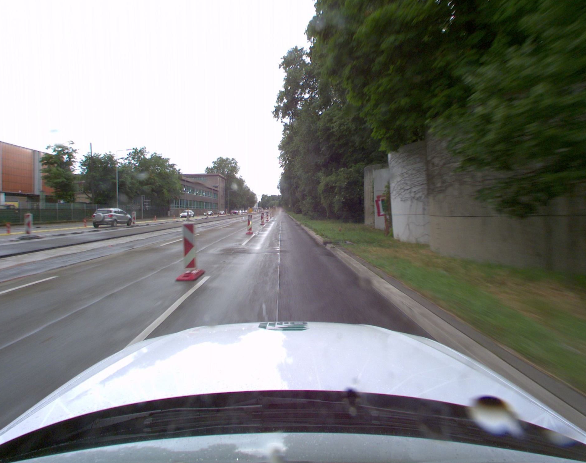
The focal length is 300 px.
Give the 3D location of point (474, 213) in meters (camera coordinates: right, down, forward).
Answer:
(4.83, -0.50, 8.21)

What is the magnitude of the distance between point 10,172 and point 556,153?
69535mm

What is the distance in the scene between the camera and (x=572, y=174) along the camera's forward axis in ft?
13.7

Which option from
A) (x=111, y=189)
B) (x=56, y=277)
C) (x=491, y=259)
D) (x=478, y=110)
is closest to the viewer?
(x=478, y=110)

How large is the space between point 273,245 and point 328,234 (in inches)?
128

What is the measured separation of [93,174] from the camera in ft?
136

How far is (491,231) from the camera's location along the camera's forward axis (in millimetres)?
7939

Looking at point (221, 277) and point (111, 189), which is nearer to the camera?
point (221, 277)

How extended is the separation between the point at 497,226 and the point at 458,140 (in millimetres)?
3211

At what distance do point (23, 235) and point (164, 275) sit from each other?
15733 millimetres

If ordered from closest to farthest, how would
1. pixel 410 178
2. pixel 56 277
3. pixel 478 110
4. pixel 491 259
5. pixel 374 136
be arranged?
pixel 478 110 < pixel 56 277 < pixel 491 259 < pixel 374 136 < pixel 410 178

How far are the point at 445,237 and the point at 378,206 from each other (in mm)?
12307

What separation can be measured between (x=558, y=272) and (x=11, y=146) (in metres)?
70.4

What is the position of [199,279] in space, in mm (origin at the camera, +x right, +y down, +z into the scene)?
(-2144, 1072, 6821)

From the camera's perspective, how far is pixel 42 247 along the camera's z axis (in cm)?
1125

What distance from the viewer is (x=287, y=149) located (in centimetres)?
4754

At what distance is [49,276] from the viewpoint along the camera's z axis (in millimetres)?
6689

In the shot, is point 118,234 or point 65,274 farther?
point 118,234

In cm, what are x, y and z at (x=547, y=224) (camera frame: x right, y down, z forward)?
(586, -18, 722)

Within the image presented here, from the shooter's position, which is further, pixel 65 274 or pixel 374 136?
pixel 374 136

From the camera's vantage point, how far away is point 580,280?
6.16 meters

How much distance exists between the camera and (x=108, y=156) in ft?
140

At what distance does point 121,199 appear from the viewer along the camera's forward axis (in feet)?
164
